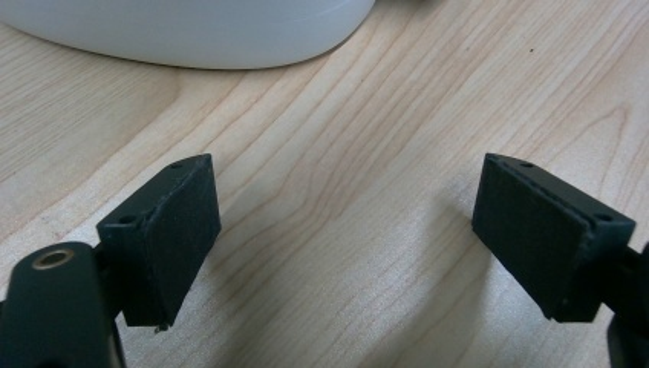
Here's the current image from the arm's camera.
**What's the z-distance of pixel column 172, row 328 from the camera? Report lengths in cm.**
9.0

**Give me the range from the camera to pixel column 423, row 312. Report lengths in cm.**
9.2

**Which is nearer to us in this shot, pixel column 458, row 138 or pixel column 329, row 327?**
pixel column 329, row 327

